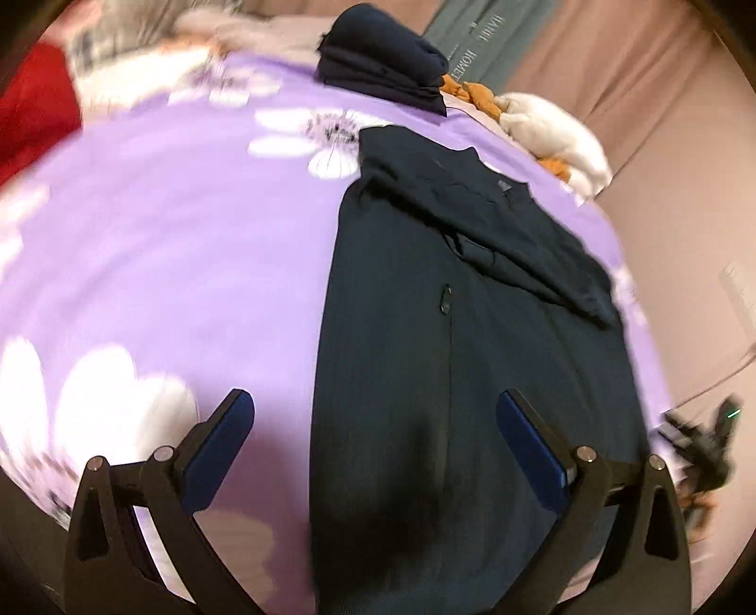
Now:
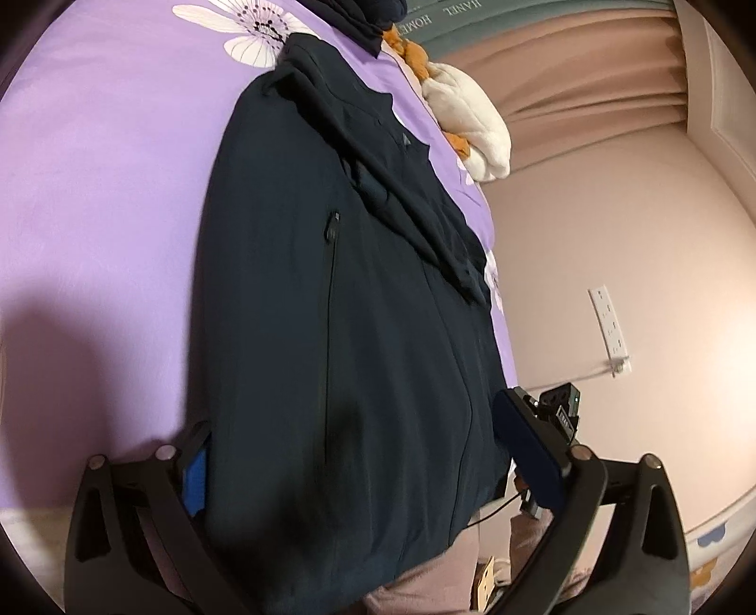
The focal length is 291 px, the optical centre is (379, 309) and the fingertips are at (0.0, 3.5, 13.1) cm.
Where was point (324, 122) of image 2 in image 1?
[416, 209]
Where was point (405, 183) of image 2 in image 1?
[508, 236]
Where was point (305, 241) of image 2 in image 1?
[422, 322]
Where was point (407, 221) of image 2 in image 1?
[518, 272]
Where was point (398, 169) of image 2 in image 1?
[497, 225]
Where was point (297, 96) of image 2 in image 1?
[386, 193]
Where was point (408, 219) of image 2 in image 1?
[520, 270]
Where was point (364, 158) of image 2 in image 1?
[461, 230]
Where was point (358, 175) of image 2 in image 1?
[461, 246]
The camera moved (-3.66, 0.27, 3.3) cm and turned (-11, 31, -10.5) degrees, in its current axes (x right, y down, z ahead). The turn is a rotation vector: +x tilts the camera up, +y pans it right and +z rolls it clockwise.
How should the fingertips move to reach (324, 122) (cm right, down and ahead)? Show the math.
Match in image 1: (416, 209)
Lens distortion: too large to triangulate
Estimated depth: about 21.5 cm
Right of the camera: about -4.8 cm
Down from the camera: about -16.5 cm
From the fingertips = (right, down, depth) - fingertips = (-4.8, -16.5, 21.5) - (0.0, 3.5, 13.1) = (-4.8, -20.0, 8.4) cm
Would closing now pinch that exact spot? no
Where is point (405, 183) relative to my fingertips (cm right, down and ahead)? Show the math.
Match in image 1: (508, 236)
Lens distortion: too large to triangulate
Estimated depth: about 31.4 cm
Right of the camera: about 3.0 cm
Down from the camera: about -14.6 cm
From the fingertips = (right, down, depth) - fingertips = (3.0, -14.6, 31.4) - (0.0, 3.5, 13.1) = (3.0, -18.1, 18.3) cm
Would closing now pinch that exact spot? no
